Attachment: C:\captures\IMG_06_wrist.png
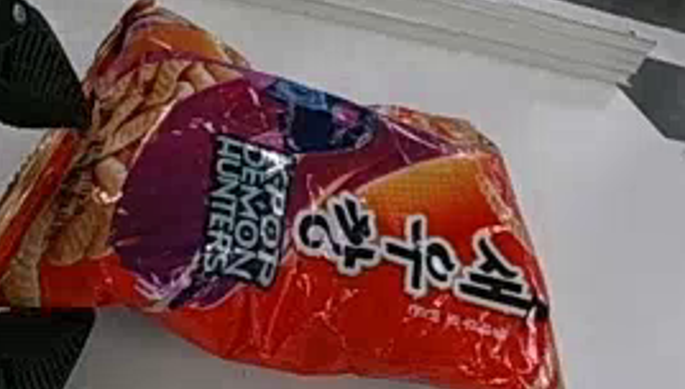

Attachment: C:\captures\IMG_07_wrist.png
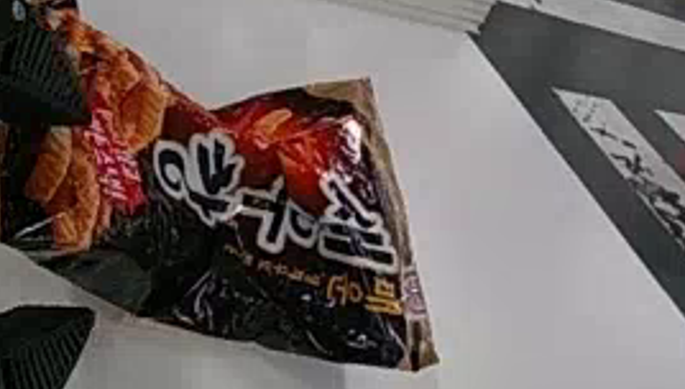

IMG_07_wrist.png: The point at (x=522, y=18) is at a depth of 320 centimetres.
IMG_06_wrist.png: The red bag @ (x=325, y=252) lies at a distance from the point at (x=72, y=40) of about 21 centimetres.
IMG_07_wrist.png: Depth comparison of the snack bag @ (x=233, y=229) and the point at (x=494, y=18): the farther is the point at (x=494, y=18).
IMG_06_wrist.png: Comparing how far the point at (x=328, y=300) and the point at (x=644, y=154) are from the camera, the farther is the point at (x=644, y=154).
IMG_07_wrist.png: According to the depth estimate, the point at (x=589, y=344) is 34 centimetres from the camera.
